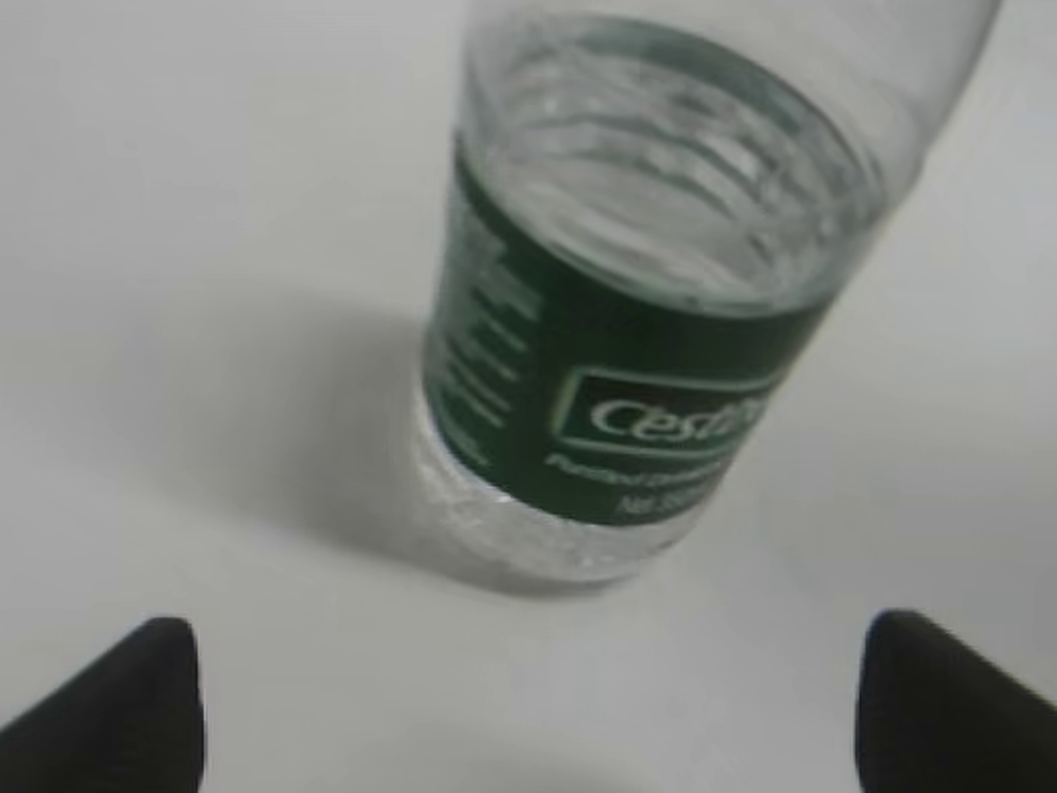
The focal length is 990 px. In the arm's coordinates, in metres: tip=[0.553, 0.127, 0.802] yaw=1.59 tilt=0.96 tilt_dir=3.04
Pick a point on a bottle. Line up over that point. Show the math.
Bottle: pixel (664, 289)
Where the gripper would land: (482, 772)
Offset right in the image ≈ 0.010 m
Offset up in the image ≈ 0.038 m
Image right, in the arm's axes = (cos(yaw), sin(yaw)) = (cos(1.59), sin(1.59)) = (-0.019, 1.000)
Image up, in the arm's axes = (-sin(yaw), cos(yaw)) = (-1.000, -0.019)
Move = offset right × image right + offset up × image up = 0.010 × (-0.019, 1.000) + 0.038 × (-1.000, -0.019) = (-0.038, 0.009) m
Goal = tip + move = (0.553, 0.127) + (-0.038, 0.009) = (0.515, 0.136) m
Length of the move = √((-0.038)² + 0.009²) = 0.039 m
Already lined up (within 0.02 m)? 0.039 ≥ 0.02, so no
